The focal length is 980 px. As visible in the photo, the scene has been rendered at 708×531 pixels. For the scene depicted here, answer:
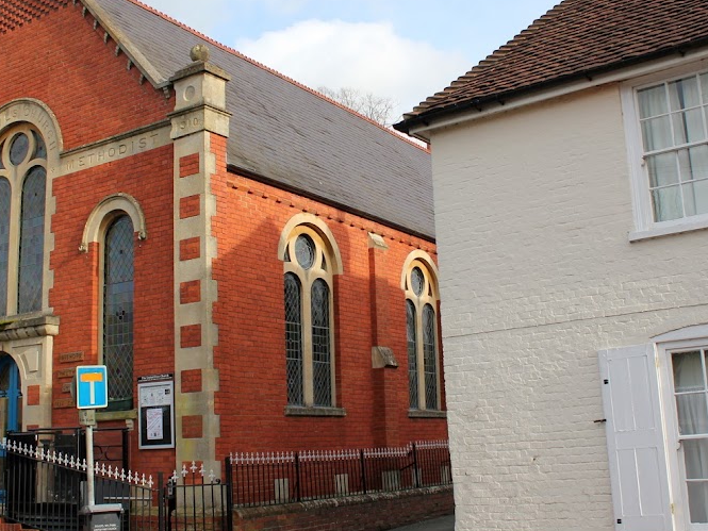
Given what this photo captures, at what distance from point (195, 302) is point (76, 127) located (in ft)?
16.0

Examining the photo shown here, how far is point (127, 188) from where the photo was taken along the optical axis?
1734 centimetres

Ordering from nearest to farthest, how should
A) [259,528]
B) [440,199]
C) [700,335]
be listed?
1. [700,335]
2. [440,199]
3. [259,528]

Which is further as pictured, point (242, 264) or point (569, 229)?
point (242, 264)

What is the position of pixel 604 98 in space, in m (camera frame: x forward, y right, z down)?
(10.99, 2.82, -1.88)

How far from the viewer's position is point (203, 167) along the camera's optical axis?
16.2m

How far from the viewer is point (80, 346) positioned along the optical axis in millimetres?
17250

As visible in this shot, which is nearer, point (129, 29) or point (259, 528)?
point (259, 528)

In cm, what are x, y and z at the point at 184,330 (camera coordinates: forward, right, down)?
(1591, -275, 105)

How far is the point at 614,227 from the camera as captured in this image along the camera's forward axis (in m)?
10.6

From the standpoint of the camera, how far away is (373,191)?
76.8 feet

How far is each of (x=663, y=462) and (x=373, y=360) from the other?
10893 mm

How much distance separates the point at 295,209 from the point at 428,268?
20.0 feet

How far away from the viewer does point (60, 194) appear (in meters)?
18.3

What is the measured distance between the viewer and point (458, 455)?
11285mm

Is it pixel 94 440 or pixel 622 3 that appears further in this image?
pixel 94 440

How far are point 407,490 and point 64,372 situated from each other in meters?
7.14

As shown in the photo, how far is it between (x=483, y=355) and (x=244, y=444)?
6079 mm

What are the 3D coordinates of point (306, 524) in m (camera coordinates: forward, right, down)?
(15.84, -0.77, 4.14)

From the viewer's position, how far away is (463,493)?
1115 centimetres

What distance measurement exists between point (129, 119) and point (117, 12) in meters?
3.82

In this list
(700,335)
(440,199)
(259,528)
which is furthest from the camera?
(259,528)

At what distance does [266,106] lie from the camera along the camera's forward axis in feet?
74.3
